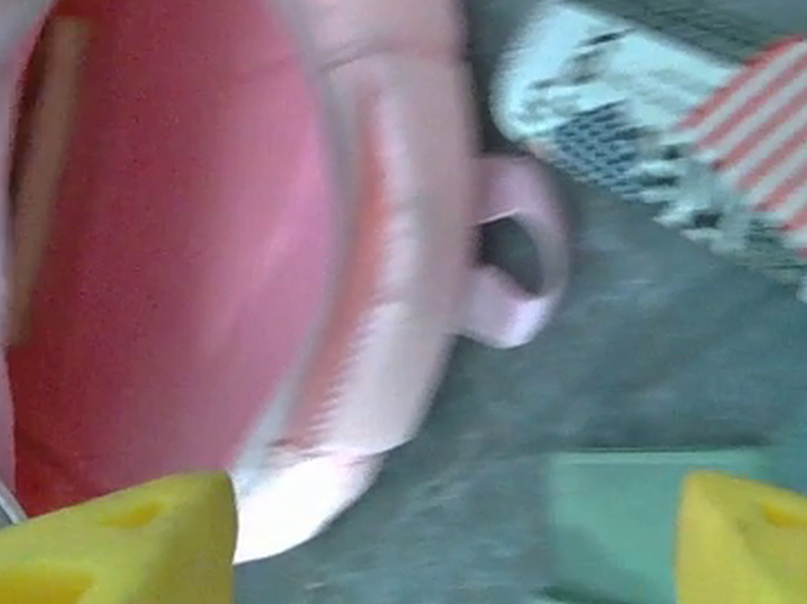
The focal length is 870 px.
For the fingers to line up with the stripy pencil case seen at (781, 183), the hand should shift seventy-nine millimetres to the right.
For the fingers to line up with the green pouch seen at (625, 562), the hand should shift forty-eight millimetres to the right.
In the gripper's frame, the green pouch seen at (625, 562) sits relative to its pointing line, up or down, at one hundred thirty-one millimetres down.
